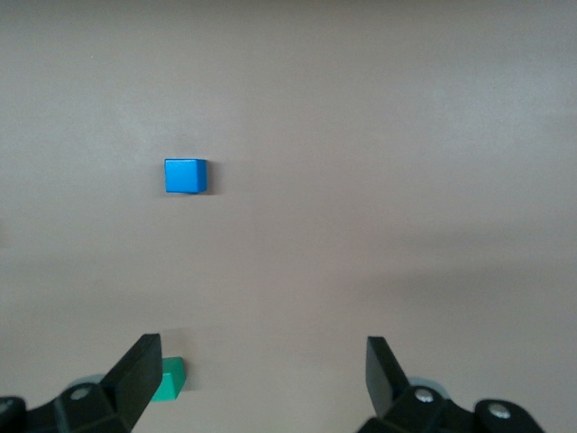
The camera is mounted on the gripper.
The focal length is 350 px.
- depth of the surface at (387, 40): 20.6 in
- true distance the surface at (555, 298) to the surface at (453, 13): 19.2 in
- depth reading for the surface at (555, 298): 22.8 in
- depth to the surface at (453, 13): 20.3 in
- the surface at (343, 345) / the surface at (54, 337) distance: 19.9 in
- est. distance the surface at (223, 316) to the surface at (387, 40): 20.2 in
- range to the surface at (223, 316): 23.4 in
- depth of the surface at (54, 337): 23.9 in
